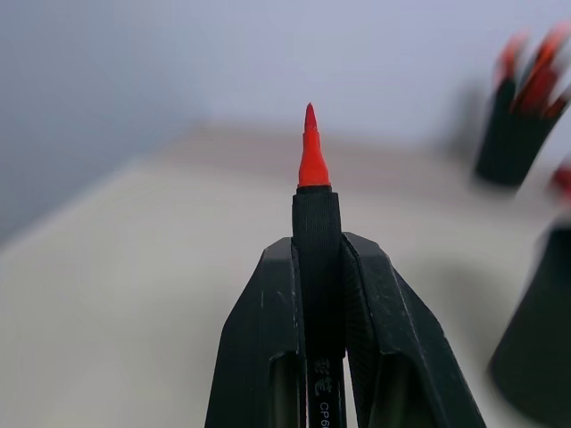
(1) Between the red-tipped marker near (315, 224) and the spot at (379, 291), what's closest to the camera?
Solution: The spot at (379, 291)
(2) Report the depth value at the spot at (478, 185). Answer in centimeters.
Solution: Roughly 45.8 centimeters
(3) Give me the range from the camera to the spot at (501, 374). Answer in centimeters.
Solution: Roughly 21.6 centimeters
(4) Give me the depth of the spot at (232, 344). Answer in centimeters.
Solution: Roughly 6.2 centimeters
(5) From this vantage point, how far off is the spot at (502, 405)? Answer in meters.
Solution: Roughly 0.217 meters
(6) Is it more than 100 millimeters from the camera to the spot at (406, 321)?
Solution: No
